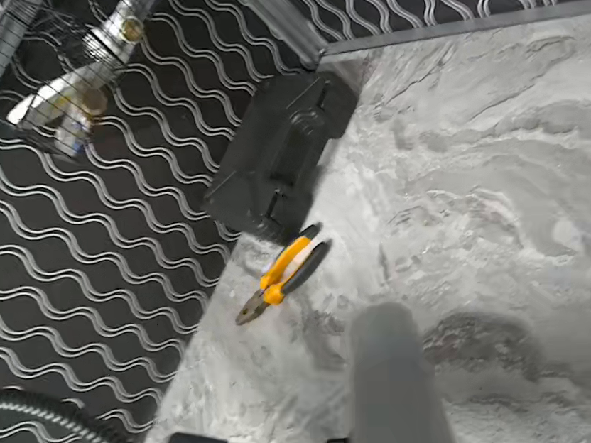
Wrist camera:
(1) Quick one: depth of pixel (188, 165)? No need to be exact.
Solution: I'd say 76 cm.
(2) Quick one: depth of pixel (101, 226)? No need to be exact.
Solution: I'd say 69 cm.
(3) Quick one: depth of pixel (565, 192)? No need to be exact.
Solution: I'd say 43 cm.
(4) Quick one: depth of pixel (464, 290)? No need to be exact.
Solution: I'd say 45 cm.
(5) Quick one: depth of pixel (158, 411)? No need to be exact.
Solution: I'd say 71 cm.
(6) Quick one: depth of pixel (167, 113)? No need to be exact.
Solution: I'd say 73 cm.
